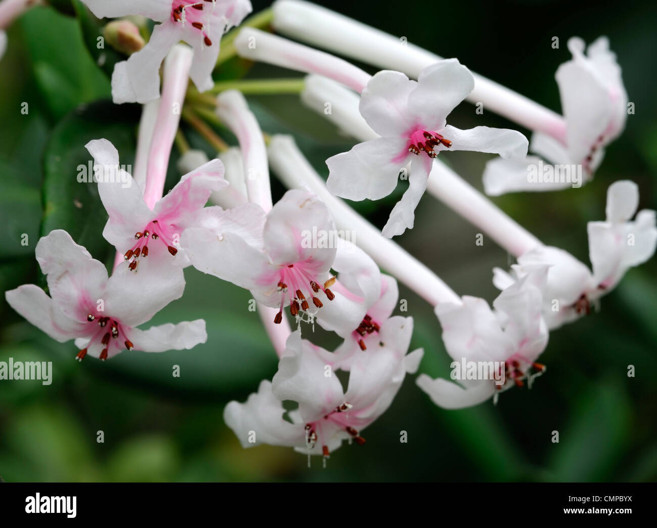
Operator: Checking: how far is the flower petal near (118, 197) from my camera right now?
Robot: ~22.0 cm
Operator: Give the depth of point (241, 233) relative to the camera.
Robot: ~22.3 cm
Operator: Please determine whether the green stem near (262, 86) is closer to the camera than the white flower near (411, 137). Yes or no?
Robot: No
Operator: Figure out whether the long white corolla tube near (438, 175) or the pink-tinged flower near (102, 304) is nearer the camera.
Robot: The pink-tinged flower
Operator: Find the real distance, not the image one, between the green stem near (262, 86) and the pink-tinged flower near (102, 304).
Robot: ~10.0 cm
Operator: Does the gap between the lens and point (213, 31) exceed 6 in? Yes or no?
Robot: Yes
